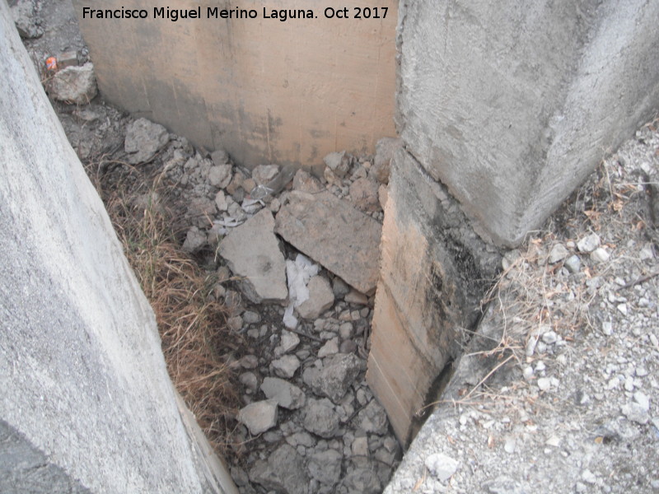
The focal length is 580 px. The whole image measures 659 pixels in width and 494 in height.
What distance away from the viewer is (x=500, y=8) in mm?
1482

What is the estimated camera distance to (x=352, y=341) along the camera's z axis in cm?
348

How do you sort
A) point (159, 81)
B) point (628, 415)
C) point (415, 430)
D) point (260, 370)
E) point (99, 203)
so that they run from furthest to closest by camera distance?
point (159, 81) > point (260, 370) > point (415, 430) > point (99, 203) > point (628, 415)

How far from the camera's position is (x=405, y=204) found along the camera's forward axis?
2.33 m

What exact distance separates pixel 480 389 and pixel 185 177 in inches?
116

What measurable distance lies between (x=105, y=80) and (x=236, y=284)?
1.87m

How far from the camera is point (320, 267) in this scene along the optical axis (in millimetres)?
3707

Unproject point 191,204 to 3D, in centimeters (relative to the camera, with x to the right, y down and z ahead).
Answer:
(-95, -29, 400)

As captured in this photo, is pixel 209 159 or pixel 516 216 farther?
pixel 209 159

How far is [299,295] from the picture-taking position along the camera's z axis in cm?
363

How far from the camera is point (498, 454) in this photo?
157cm

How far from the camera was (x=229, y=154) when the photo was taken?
4.28 metres

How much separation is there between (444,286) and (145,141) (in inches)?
110

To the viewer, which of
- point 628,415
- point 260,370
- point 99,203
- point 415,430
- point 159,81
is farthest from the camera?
point 159,81

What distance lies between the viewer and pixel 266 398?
3.31 m

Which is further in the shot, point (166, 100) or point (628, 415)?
point (166, 100)

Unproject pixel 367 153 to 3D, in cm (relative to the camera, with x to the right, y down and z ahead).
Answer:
(26, -62, 386)

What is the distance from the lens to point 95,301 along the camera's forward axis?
4.11ft

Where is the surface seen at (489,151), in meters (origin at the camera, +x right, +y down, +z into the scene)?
(0.48, -0.29, 1.75)

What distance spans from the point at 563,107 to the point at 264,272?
2.49m

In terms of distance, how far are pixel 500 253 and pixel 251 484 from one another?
1892 millimetres

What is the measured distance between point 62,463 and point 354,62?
2.94m
